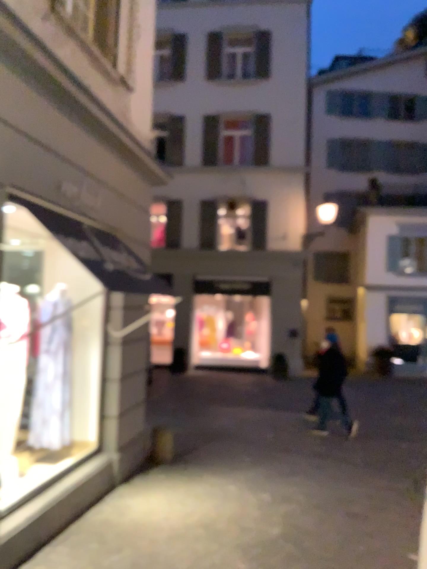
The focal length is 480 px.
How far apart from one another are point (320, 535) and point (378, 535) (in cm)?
53

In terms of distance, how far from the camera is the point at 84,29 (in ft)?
14.8

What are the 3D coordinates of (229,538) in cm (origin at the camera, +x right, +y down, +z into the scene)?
(14, 221, 411)

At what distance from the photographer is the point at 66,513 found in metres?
4.18

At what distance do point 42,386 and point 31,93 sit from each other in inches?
109

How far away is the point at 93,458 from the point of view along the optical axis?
16.2 ft

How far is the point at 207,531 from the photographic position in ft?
13.8

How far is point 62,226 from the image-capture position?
3.78 metres

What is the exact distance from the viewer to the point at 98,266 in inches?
146

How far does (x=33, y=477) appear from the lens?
4.24 meters

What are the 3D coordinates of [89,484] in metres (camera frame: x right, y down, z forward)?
(-1.20, 2.00, 4.69)

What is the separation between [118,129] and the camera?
16.3ft

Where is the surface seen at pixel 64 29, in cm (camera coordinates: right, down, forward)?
(-127, -214, 414)

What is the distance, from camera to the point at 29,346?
15.3ft

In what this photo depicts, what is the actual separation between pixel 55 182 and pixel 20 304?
1.18m
